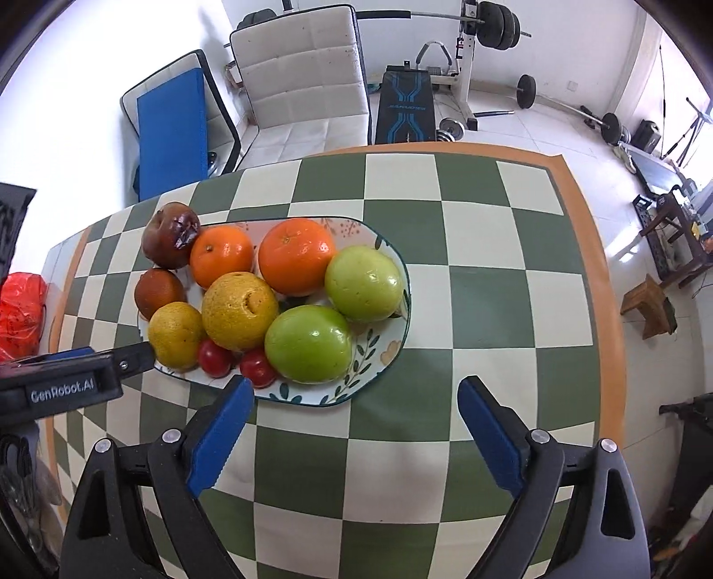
(1) What is the distance between the camera and the spot at x=532, y=315? Answer in centimeters. Leave out the unit.
Solution: 21.3
(2) Which has the larger distance to the camera, the spot at x=308, y=294 or the spot at x=315, y=315?
Solution: spot at x=308, y=294
(3) Depth estimate for the spot at x=325, y=498, please. Answer in centimeters. Leave out the unit.
Solution: 18.5
